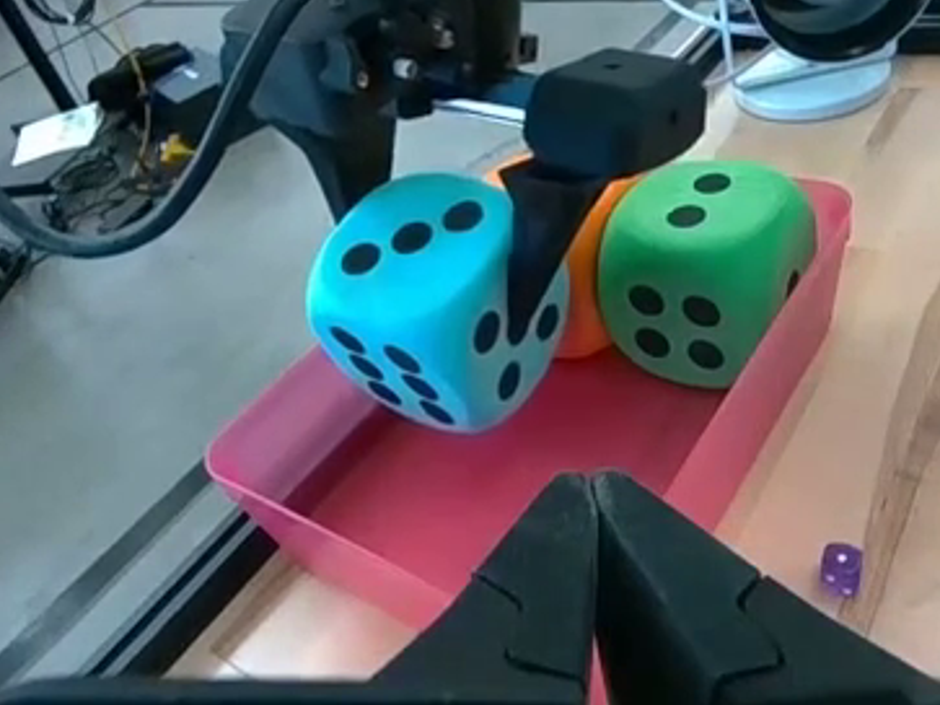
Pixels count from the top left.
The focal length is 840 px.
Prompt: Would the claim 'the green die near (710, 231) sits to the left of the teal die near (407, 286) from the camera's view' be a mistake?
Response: Yes

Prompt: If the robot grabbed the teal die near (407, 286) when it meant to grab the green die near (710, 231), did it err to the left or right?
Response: Left

